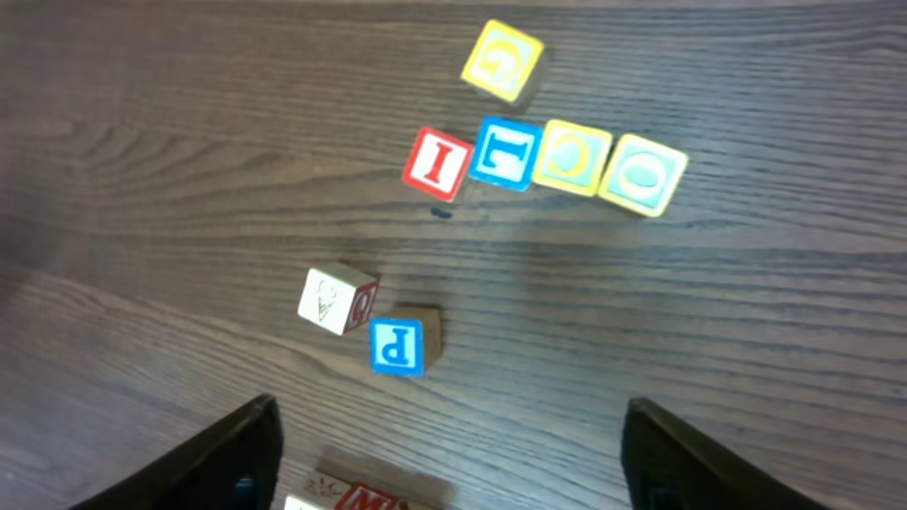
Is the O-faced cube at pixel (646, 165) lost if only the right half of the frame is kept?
No.
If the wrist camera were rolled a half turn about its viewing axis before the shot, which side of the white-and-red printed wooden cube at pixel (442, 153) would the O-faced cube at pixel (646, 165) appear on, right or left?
Left.
